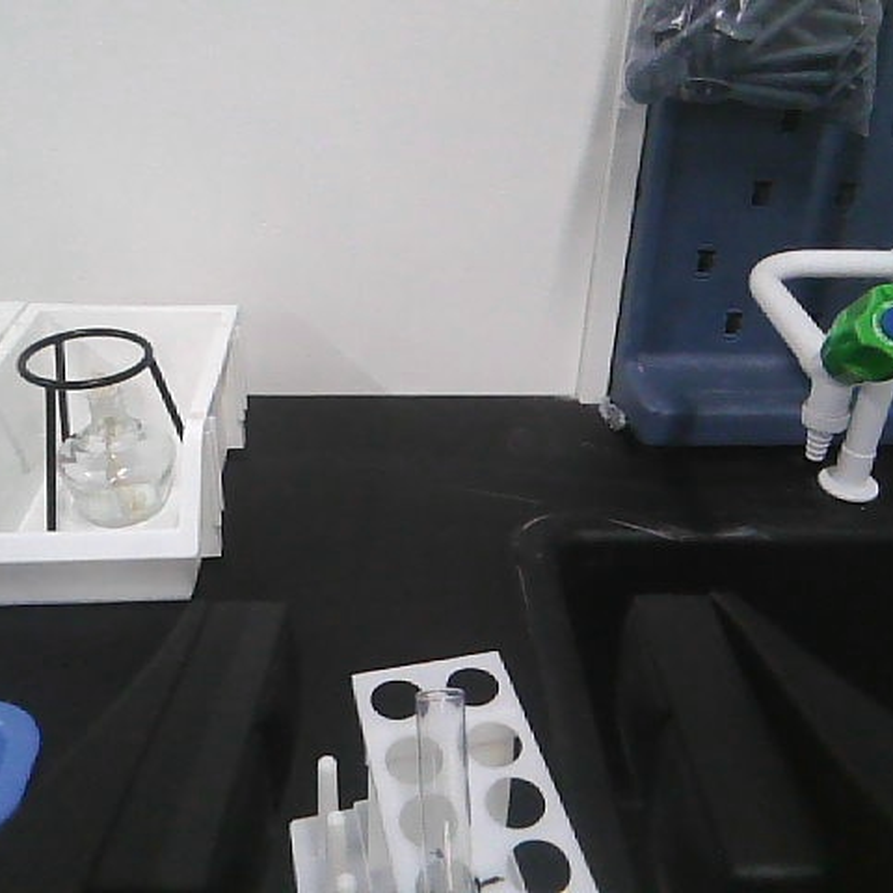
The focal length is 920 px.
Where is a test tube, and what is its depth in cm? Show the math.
Pixel: (445, 804)
Endpoints: (420, 791), (468, 790)
Span in the image = sqrt((468 - 420)^2 + (791 - 790)^2) = 48 px
True span: about 1.9 cm
Depth = focal length * true span / span in the image = 920 * 1.9 / 48 = 36.4 cm
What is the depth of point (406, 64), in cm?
68.6
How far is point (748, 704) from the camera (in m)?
0.097
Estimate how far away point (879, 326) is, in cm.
43.6
